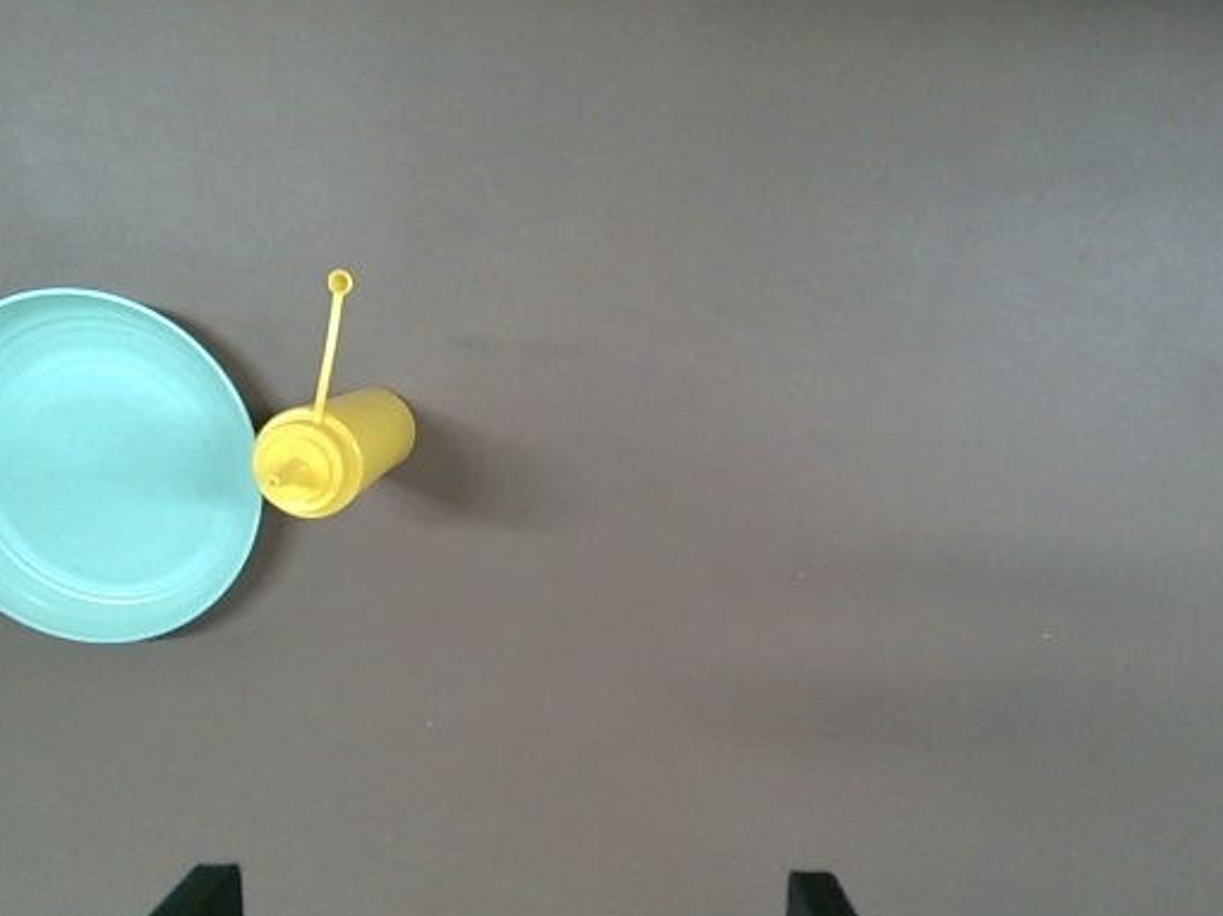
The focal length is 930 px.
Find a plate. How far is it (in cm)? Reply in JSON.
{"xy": [80, 442], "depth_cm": 53.0}
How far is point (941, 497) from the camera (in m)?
0.541
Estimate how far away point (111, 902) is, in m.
0.603
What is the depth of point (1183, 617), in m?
0.557
